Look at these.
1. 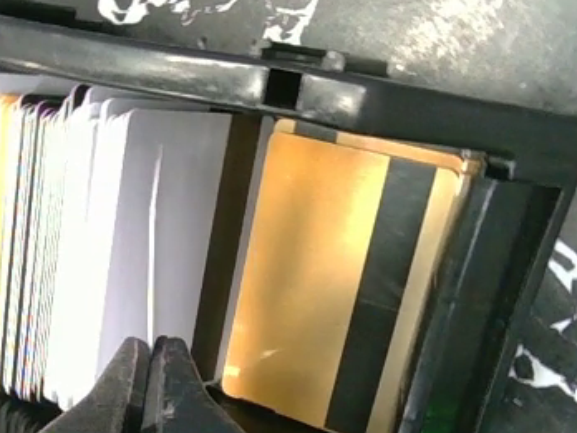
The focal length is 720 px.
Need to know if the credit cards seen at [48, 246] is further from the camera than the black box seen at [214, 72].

yes

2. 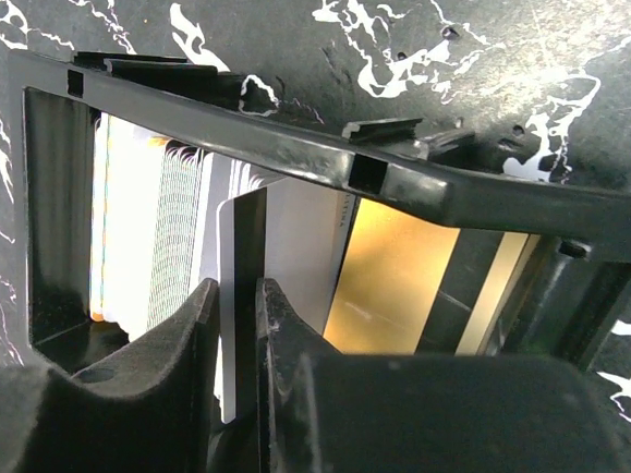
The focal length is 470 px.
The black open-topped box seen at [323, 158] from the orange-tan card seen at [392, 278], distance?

8.3 cm

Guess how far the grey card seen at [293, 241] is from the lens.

15.6 cm

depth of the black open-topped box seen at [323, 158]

10.3 cm

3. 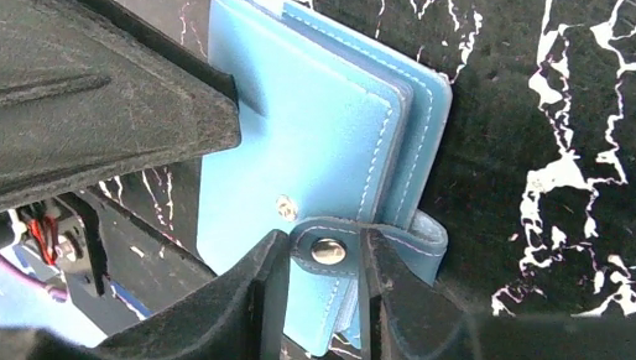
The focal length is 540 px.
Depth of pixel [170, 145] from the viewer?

13.7 cm

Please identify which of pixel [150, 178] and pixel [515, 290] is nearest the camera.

pixel [515, 290]

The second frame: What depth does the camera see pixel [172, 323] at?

10.1 cm

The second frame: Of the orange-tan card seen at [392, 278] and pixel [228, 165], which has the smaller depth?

pixel [228, 165]

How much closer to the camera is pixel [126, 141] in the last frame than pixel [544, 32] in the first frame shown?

6.0 cm

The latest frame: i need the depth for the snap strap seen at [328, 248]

15.4 cm

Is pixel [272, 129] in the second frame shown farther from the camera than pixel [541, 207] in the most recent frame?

no

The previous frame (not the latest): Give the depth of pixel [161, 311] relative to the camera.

17.0 cm

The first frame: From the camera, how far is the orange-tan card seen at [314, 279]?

18.8 cm

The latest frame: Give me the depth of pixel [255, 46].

14.8 cm

